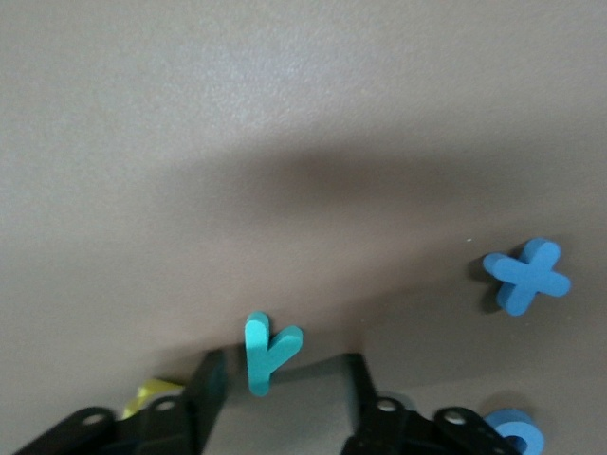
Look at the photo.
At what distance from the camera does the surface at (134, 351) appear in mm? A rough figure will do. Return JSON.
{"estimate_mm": 157}
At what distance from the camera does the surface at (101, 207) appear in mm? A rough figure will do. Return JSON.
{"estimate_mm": 141}
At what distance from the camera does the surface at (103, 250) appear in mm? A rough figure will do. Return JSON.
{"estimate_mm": 146}
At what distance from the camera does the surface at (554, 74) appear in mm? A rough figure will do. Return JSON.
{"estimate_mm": 123}
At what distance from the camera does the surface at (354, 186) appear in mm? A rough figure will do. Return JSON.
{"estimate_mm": 136}
